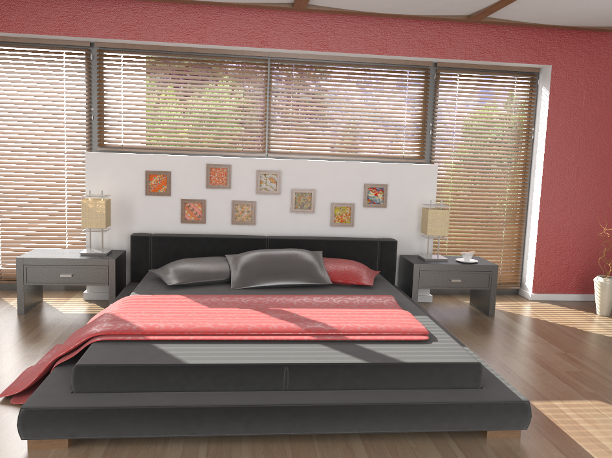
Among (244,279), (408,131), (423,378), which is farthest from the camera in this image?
(408,131)

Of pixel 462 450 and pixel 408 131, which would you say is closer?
pixel 462 450

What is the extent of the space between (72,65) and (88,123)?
1.60 ft

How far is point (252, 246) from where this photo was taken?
4.61 metres

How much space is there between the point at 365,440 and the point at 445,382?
46 cm

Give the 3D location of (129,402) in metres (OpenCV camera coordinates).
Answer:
(-0.74, 0.73, 2.40)

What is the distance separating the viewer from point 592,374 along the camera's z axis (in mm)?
3430

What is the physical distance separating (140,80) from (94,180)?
928 mm

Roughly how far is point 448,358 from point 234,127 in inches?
118

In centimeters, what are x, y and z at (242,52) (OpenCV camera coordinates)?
(-53, -150, 484)

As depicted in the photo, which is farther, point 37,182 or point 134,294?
point 37,182

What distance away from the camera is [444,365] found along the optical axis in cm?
266

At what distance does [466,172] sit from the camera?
520 cm

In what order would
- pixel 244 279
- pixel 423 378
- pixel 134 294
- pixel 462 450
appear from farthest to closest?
pixel 244 279 > pixel 134 294 > pixel 423 378 > pixel 462 450

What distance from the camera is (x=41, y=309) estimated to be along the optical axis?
14.3ft

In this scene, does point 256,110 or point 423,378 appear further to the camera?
point 256,110

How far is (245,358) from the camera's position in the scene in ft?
8.62

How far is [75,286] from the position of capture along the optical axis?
4.99m

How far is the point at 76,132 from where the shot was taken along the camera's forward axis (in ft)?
15.7

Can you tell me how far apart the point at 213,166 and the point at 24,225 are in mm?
1693

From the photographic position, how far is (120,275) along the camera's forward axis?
4459 millimetres

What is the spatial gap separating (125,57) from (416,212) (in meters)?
2.76

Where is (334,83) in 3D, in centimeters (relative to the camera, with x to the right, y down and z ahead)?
(25, -129, 504)
